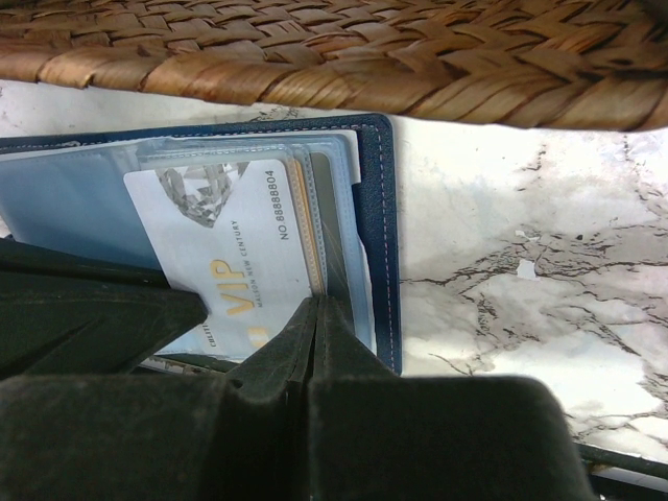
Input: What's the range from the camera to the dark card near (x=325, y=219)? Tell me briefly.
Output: 13.3 cm.
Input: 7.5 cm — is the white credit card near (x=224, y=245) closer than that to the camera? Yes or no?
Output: no
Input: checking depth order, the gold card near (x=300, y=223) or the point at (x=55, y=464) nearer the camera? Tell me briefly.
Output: Looks like the point at (x=55, y=464).
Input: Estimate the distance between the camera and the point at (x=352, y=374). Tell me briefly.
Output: I'd estimate 8.0 cm.
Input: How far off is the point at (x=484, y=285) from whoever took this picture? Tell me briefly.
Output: It's about 13.9 cm away.
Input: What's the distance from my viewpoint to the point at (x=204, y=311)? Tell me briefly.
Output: About 16.2 cm from the camera.
